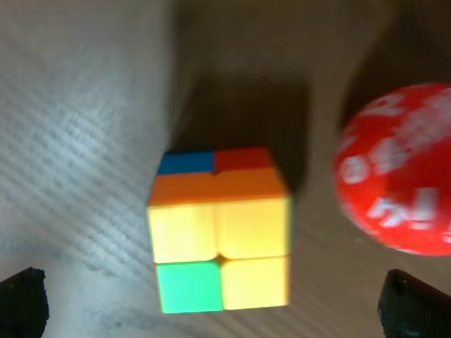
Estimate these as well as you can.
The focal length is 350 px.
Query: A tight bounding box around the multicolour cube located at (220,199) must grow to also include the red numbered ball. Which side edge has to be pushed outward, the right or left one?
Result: right
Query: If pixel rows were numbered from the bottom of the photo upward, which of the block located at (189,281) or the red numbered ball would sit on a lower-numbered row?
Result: the block
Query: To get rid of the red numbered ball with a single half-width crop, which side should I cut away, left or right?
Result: right
